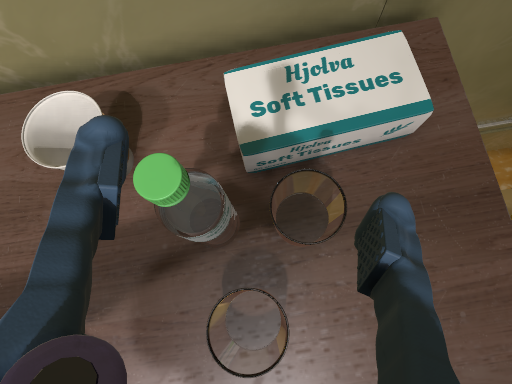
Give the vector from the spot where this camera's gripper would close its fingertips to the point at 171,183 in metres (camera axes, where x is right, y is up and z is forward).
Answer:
(-0.053, 0.002, 0.072)

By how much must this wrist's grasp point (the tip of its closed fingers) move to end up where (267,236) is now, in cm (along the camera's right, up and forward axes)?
(1.6, -6.1, 28.0)

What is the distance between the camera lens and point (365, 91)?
379 mm

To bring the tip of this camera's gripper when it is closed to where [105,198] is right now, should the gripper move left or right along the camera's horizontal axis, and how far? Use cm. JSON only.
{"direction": "left", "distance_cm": 4.2}

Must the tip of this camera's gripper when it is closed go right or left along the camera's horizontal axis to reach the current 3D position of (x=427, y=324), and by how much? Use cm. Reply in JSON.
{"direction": "right", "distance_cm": 4.7}

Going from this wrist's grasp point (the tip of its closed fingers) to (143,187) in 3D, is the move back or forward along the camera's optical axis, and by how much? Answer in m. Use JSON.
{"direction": "forward", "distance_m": 0.072}

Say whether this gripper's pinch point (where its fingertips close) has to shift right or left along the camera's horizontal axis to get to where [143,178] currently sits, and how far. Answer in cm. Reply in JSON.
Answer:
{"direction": "left", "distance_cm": 7.2}

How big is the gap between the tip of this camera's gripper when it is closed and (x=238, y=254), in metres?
0.29

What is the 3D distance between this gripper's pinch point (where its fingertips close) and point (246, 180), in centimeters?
30.1

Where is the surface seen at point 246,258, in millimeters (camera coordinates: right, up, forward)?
(-12, -85, 411)

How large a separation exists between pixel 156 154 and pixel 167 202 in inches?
1.29

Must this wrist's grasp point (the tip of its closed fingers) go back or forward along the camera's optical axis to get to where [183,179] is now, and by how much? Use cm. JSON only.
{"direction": "forward", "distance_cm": 7.7}

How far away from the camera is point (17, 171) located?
1.507 ft

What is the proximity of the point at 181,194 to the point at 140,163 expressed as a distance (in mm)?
33

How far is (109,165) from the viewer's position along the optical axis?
0.325ft

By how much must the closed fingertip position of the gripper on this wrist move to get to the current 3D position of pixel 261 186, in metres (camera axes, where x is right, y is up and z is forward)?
(0.009, 0.004, 0.297)

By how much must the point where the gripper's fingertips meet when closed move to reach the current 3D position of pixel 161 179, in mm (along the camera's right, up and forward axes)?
(-60, 5, 73)

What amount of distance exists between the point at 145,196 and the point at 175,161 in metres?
0.03

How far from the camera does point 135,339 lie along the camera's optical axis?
39.5cm

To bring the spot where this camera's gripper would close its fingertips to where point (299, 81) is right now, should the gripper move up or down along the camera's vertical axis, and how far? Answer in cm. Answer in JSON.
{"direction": "up", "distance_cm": 13.0}
